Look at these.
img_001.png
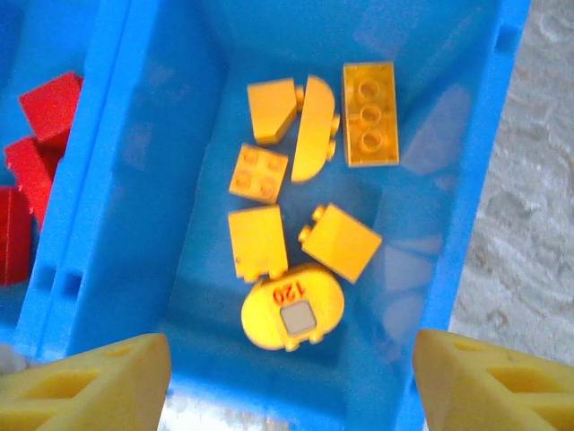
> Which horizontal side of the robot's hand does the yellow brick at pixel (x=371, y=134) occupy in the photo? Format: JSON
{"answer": "right"}
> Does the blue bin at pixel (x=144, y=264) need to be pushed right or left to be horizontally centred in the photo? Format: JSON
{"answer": "right"}
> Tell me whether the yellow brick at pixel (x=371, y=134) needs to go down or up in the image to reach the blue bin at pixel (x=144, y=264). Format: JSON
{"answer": "down"}
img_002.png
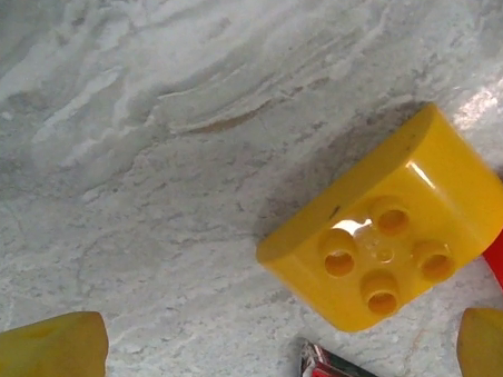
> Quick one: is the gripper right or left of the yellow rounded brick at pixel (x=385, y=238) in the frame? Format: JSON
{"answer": "left"}
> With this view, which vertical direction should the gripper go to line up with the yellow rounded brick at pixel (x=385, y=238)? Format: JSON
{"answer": "up"}
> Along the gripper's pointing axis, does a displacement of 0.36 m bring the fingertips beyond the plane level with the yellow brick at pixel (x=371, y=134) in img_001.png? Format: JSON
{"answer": true}
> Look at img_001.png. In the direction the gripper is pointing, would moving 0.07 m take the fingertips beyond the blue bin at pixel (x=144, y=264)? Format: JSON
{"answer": false}
